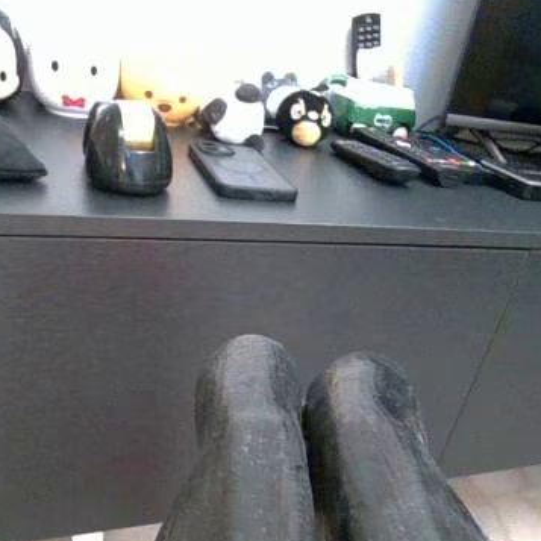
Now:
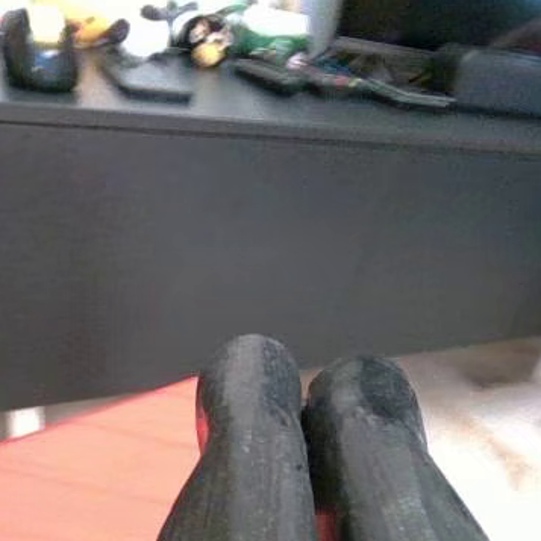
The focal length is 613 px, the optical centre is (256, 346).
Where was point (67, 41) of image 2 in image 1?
[158, 140]
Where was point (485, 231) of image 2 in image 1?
out of view
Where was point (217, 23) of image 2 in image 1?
[317, 101]
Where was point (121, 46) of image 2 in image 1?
[216, 128]
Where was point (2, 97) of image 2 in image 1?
[81, 206]
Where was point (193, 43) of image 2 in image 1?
[291, 120]
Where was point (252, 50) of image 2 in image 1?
[353, 124]
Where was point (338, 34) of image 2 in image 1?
[450, 110]
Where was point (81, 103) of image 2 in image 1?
[170, 209]
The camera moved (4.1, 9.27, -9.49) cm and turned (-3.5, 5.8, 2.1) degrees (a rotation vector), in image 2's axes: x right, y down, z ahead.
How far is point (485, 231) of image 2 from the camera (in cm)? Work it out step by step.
In image 1: out of view, so can't triangulate
Depth ≈ 89.1 cm
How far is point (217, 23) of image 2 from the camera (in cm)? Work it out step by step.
In image 1: (317, 101)
Lens distortion: small
Without the rotation = (317, 101) rotated by (3.5, -5.8, -2.1) degrees = (246, 57)
Shift in y = 57 - 23 = 34 px
Pixels from centre = 57 - 346 = -289 px
Depth = (focal length × move down - pixels from centre × move ahead) / shift = (613 × 9.27 - (-289) × (-9.49)) / 34 = (5682.51 - 2742.61) / 34 = 2939.9 / 34 = 86.5 cm
